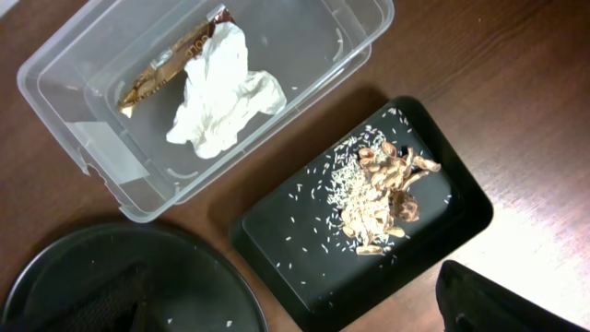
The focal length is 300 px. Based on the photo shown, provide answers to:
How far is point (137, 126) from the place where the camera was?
38.1cm

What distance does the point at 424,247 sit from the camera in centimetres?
38.0

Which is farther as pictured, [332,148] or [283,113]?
[332,148]

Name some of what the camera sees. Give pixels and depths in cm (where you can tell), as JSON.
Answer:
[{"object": "round black tray", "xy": [192, 276], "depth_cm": 39.3}, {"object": "clear tub", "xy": [55, 83]}, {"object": "crumpled white tissue", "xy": [221, 101], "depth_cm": 33.2}, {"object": "shallow black tray", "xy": [304, 249], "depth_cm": 38.9}]

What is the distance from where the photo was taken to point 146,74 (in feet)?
1.212

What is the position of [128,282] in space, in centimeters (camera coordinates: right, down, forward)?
(-4.5, 3.3, 8.2)

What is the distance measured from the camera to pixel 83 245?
394mm

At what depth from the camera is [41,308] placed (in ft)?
1.325

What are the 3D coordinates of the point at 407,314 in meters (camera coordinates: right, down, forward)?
(0.153, 0.197, 0.393)

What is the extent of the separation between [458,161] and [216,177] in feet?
0.974

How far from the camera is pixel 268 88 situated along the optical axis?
0.347 meters

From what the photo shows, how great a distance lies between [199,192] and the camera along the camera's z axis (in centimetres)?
38.9

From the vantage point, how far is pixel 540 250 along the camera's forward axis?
1.252 feet

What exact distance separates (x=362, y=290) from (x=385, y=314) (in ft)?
0.152

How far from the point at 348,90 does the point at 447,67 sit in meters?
0.125

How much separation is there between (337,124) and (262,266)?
20.8 centimetres

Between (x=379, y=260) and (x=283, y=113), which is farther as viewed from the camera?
(x=379, y=260)
